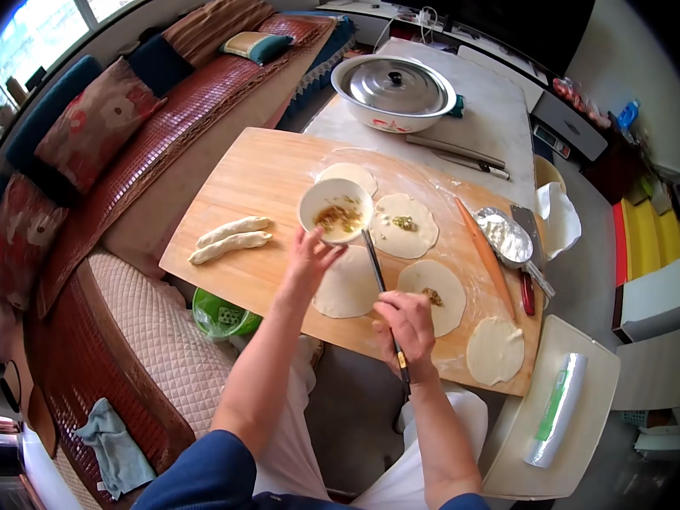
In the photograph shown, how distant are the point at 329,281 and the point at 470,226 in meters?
0.348

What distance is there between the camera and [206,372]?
1.766 ft

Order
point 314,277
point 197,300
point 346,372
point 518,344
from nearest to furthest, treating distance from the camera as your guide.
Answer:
1. point 314,277
2. point 518,344
3. point 197,300
4. point 346,372

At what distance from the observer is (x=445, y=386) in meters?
0.489

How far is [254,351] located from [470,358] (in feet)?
1.379

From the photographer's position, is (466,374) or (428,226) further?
(428,226)

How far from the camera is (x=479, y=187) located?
2.070 ft

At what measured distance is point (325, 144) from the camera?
680mm

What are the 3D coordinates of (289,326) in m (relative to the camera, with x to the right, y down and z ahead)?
(-0.076, 0.107, 0.379)

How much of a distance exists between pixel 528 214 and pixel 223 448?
32.93 inches

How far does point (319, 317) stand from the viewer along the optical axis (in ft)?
1.624

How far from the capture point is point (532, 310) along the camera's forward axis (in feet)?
1.561

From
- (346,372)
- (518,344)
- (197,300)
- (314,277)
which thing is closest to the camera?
(314,277)

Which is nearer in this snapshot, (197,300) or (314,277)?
(314,277)

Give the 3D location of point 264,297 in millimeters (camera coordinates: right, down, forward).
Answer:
(-158, 88, 525)

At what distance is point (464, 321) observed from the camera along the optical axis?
0.493m

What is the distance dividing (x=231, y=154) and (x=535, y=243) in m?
0.883

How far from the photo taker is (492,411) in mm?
529

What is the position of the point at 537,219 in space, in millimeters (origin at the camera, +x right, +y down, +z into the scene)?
(573, -110, 593)

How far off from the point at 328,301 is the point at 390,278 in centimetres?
13.4

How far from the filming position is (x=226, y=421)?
287mm

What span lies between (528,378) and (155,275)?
127.1 cm

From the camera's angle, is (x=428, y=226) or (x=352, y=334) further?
(x=428, y=226)
